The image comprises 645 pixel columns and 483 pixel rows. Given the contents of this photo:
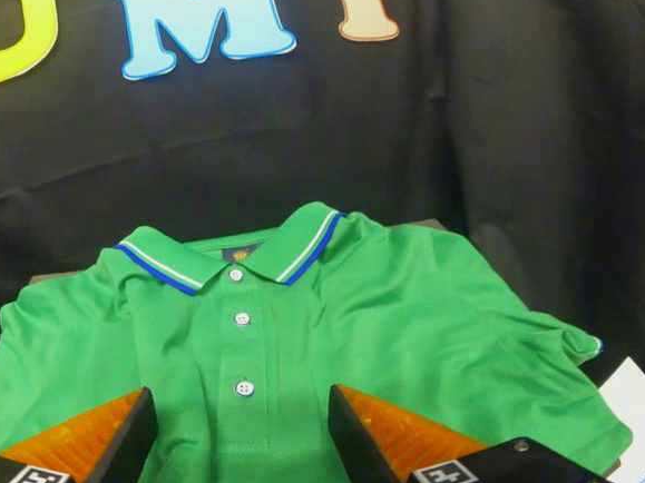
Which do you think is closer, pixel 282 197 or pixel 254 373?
pixel 254 373

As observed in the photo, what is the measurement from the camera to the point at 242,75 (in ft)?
2.154

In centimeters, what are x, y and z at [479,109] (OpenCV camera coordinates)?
(40.1, -36.0, 78.2)

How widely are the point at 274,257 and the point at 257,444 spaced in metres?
0.148

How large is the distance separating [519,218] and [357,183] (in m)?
0.426

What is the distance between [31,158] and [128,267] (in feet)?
1.894

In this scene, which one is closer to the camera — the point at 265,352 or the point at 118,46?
the point at 265,352

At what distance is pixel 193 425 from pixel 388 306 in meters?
0.137

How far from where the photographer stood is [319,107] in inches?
29.83

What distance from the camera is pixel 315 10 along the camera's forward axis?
63.6 centimetres

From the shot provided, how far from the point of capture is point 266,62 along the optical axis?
0.660 meters

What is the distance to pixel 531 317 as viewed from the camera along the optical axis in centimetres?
20.3

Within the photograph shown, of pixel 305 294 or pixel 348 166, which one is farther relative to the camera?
pixel 348 166

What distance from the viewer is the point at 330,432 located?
146 mm

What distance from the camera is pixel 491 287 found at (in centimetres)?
23.4

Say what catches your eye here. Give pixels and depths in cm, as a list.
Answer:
- green polo shirt [260,351]: 19.2 cm
- black cloth wall [528,105]: 68.7 cm

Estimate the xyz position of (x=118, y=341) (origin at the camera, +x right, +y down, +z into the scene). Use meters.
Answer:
(-0.125, 0.073, 0.195)

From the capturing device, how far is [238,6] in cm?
57.5
